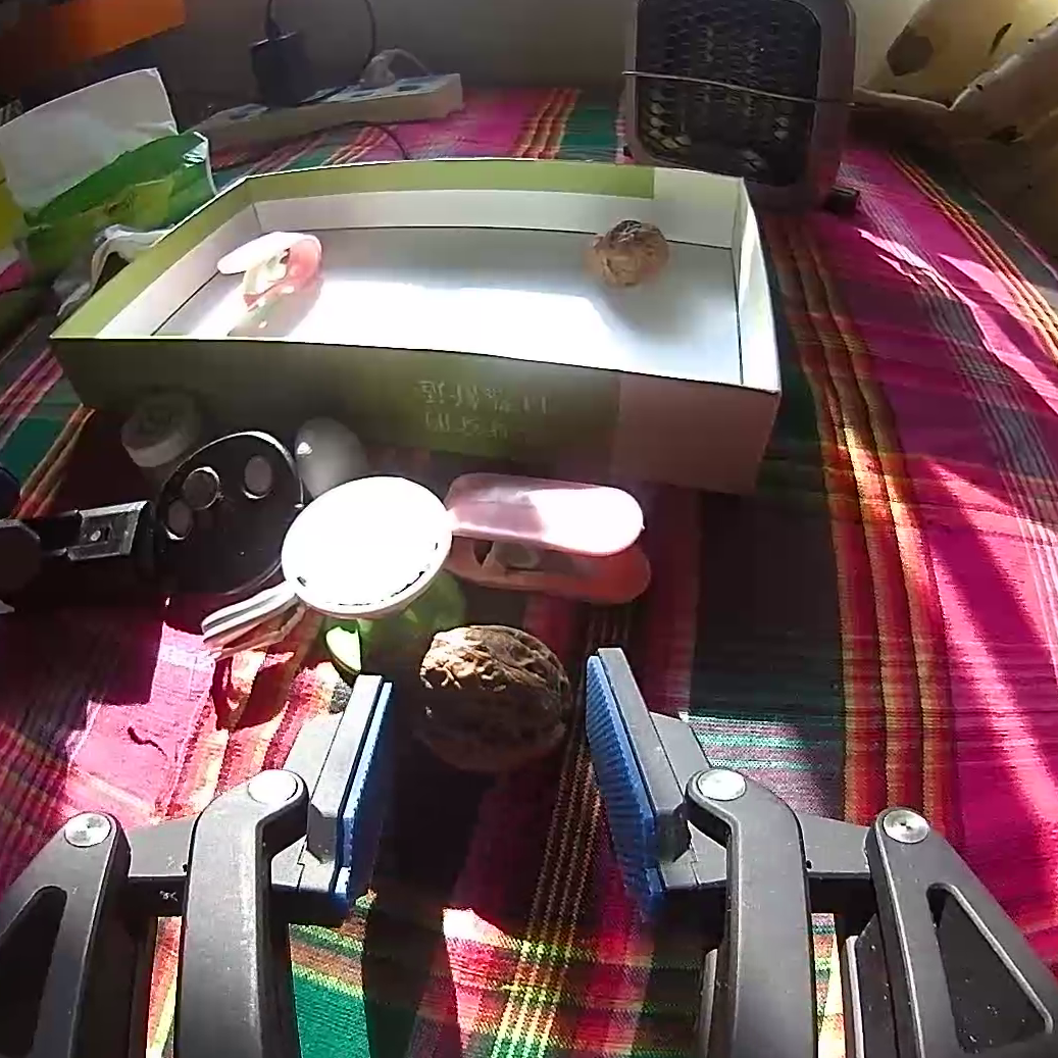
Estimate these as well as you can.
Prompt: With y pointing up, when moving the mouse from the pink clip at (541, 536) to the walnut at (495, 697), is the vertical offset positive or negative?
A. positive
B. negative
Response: B

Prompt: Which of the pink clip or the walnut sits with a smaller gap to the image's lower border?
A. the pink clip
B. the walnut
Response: B

